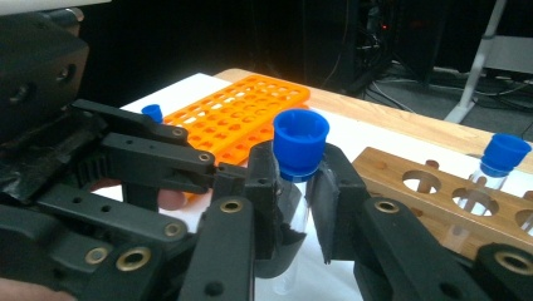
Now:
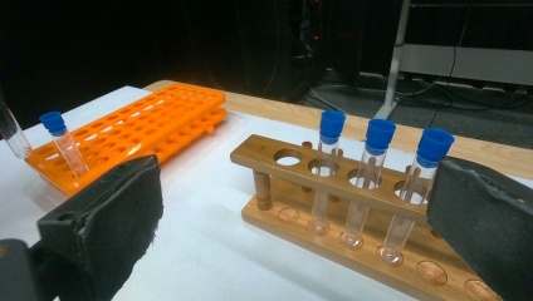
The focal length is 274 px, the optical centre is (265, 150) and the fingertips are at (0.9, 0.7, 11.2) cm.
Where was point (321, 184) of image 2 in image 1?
[476, 226]
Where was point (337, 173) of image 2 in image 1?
[498, 213]
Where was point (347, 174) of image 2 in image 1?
[514, 217]
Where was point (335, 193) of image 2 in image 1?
[496, 240]
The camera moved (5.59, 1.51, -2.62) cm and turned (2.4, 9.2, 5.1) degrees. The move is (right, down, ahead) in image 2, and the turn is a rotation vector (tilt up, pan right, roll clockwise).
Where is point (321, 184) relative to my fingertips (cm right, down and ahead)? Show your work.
In image 1: (476, 226)
Lens distortion: small
With the camera's turn undone = (476, 226) rotated by (-2.4, -9.2, -5.1) degrees = (420, 215)
Disparity in x = 420 − 321 = 99 px
Pixels from centre = 420 − 265 = 155 px
Depth = (focal length × move right − pixels from centre × move ahead) / disparity = (274 × 5.59 − 155 × (-2.62)) / 99 = (1531.66 − (-406.1)) / 99 = 1937.76 / 99 = 19.6 cm
Right of the camera = (x − centre x) × depth / focal length = (321 − 265) × 19.6 / 274 = 4.0 cm
Down from the camera = (y − centre y) × depth / focal length = (184 − 150) × 19.6 / 274 = 2.4 cm
From the fingertips = (right, down, depth) − fingertips = (4.0, 2.4, 19.6) − (0.9, 0.7, 11.2) = (3.1, 1.7, 8.4) cm
Between the fingers? no
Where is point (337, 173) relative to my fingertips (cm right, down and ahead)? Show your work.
In image 1: (498, 213)
Lens distortion: small
With the camera's turn undone = (498, 213) rotated by (-2.4, -9.2, -5.1) degrees = (437, 200)
Disparity in x = 437 − 337 = 100 px
Pixels from centre = 437 − 265 = 172 px
Depth = (focal length × move right − pixels from centre × move ahead) / disparity = (274 × 5.59 − 172 × (-2.62)) / 100 = (1531.66 − (-450.64)) / 100 = 1982.3 / 100 = 19.8 cm
Right of the camera = (x − centre x) × depth / focal length = (337 − 265) × 19.8 / 274 = 5.2 cm
Down from the camera = (y − centre y) × depth / focal length = (173 − 150) × 19.8 / 274 = 1.7 cm
From the fingertips = (right, down, depth) − fingertips = (5.2, 1.7, 19.8) − (0.9, 0.7, 11.2) = (4.3, 1.0, 8.6) cm
Between the fingers? no
